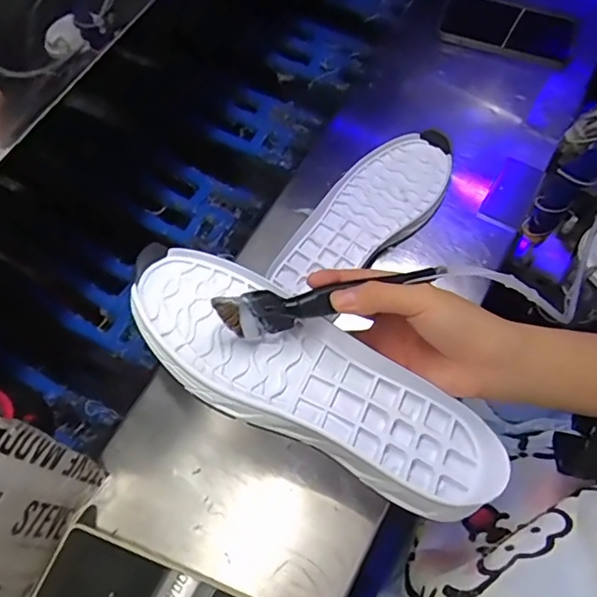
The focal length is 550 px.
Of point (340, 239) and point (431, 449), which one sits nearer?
point (431, 449)

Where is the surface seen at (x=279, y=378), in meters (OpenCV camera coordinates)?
(-0.012, 0.052, 0.358)

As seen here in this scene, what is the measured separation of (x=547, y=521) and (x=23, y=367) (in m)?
0.499

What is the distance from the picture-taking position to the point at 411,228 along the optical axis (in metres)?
0.563

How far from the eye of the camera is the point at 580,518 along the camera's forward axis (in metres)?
0.359

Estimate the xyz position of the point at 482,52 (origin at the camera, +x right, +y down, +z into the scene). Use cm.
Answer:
(22.1, -29.5, 65.1)

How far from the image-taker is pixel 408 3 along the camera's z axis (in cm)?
72.3

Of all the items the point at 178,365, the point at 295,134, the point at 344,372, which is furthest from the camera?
the point at 295,134

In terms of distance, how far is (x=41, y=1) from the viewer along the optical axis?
0.645 meters

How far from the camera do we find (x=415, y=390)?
0.367 metres

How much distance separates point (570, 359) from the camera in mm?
343

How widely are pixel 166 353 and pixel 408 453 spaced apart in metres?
0.164

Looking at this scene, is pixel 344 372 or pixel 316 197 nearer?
pixel 344 372

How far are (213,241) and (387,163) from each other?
0.692ft

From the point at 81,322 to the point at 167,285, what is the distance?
255mm

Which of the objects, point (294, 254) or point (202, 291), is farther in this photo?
point (294, 254)

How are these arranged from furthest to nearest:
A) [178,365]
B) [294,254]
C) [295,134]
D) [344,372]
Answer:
[295,134], [294,254], [344,372], [178,365]

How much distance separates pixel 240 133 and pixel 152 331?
1.337ft

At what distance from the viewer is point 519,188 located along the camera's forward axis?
1.910 feet

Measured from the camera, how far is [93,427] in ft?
1.772

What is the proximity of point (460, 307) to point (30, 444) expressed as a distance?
0.303 meters

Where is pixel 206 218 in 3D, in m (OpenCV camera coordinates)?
(-0.103, -0.090, 0.623)

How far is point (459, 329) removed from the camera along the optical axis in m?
0.345
